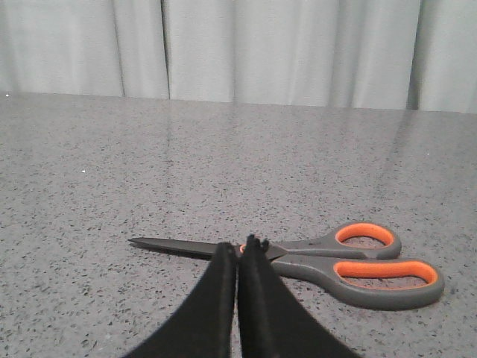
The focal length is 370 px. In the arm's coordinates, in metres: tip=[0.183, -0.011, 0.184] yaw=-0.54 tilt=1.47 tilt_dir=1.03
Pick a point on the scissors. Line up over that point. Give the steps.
Scissors: at (313, 271)
Where the gripper would land: below the picture
Gap right in the picture: about 0.052 m
Gap up in the picture: about 0.088 m
Picture right, in the arm's axes = (cos(yaw), sin(yaw)) = (cos(-0.54), sin(-0.54)) = (0.858, -0.514)
Picture up, in the arm's axes = (-sin(yaw), cos(yaw)) = (0.514, 0.858)
Move = gap right * picture right + gap up * picture up = 0.052 * (0.858, -0.514) + 0.088 * (0.514, 0.858) = (0.090, 0.049) m
New position = tip + move = (0.183, -0.011) + (0.090, 0.049) = (0.273, 0.038) m
Distance to move = sqrt(0.090^2 + 0.049^2) = 0.102 m
Lined up to begin with (within 0.02 m)? 0.102 >= 0.02, so no
